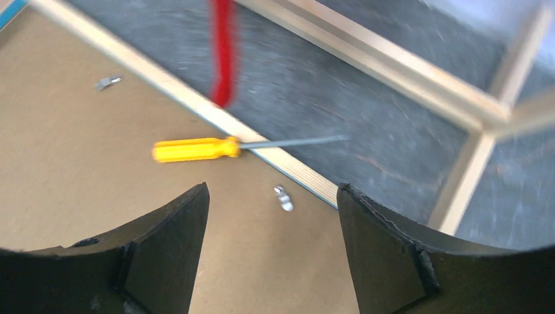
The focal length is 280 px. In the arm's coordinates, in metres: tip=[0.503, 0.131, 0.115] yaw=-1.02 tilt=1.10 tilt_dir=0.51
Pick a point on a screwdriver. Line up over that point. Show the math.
Screwdriver: at (199, 148)
Where the gripper would land: (266, 200)
Offset right in the image ≈ -0.055 m
Offset up in the image ≈ 0.040 m
Image right, in the arm's axes = (cos(yaw), sin(yaw)) = (cos(-1.02), sin(-1.02)) = (0.523, -0.852)
Image up, in the arm's axes = (-sin(yaw), cos(yaw)) = (0.852, 0.523)
Move = offset right × image right + offset up × image up = -0.055 × (0.523, -0.852) + 0.040 × (0.852, 0.523) = (0.005, 0.068) m
New position = tip + move = (0.503, 0.131) + (0.005, 0.068) = (0.508, 0.199) m
Length of the move = √(0.005² + 0.068²) = 0.068 m
Already lined up (within 0.02 m)? 0.068 ≥ 0.02, so no
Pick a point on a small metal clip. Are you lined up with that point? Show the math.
Small metal clip: at (282, 194)
Where the gripper would land: (266, 200)
Offset right in the image ≈ 0.013 m
Offset up in the image ≈ 0.005 m
Image right, in the arm's axes = (cos(yaw), sin(yaw)) = (cos(-1.02), sin(-1.02)) = (0.523, -0.852)
Image up, in the arm's axes = (-sin(yaw), cos(yaw)) = (0.852, 0.523)
Move = offset right × image right + offset up × image up = 0.013 × (0.523, -0.852) + 0.005 × (0.852, 0.523) = (0.011, -0.008) m
New position = tip + move = (0.503, 0.131) + (0.011, -0.008) = (0.514, 0.123) m
Length of the move = √(0.011² + (-0.008)²) = 0.014 m
Lined up (within 0.02 m)? 0.014 < 0.02, so yes
